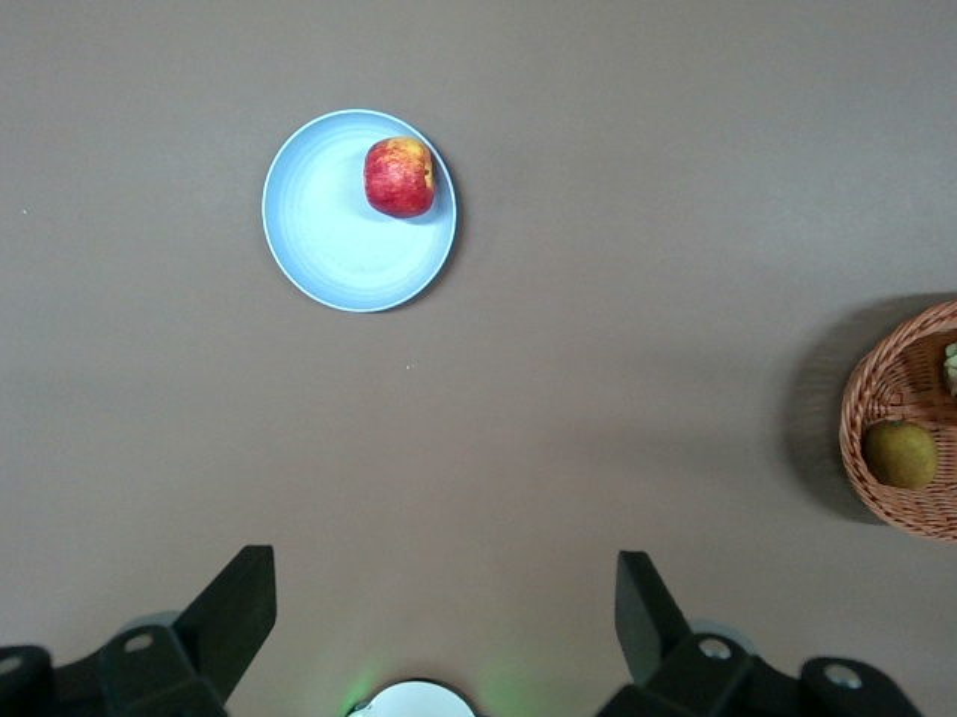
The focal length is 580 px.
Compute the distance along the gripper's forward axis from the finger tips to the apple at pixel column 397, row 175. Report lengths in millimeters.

386 millimeters forward.

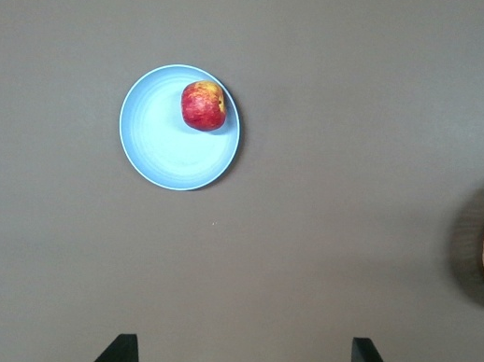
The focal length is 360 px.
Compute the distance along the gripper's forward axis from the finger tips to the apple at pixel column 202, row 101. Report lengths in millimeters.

389 millimeters forward.

